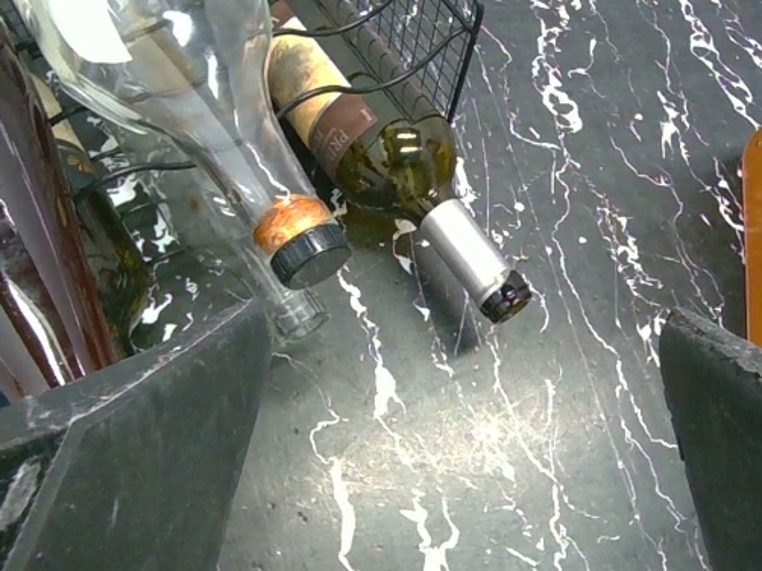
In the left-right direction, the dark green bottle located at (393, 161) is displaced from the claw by 40 millimetres to the left.
